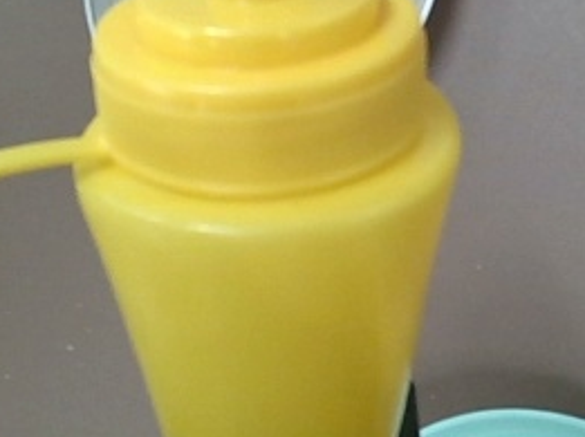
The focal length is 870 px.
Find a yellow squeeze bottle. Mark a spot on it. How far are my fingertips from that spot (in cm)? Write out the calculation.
Where the fingertips would meet: pixel (318, 434), depth ≈ 16.4 cm
Yellow squeeze bottle: pixel (267, 171), depth ≈ 8.5 cm
Forward = object depth − fingertip depth = 8.5 − 16.4 = -7.9 cm
Right of the fingertips ≈ 0.0 cm
Down from the fingertips ≈ -5.5 cm
Straight-line distance = √(forward² + right² + down²) = √((-7.9)² + 0.0² + (-5.5)²) = 9.6 cm
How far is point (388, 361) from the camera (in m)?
0.103
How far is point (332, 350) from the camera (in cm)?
9.5
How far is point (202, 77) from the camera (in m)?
0.083
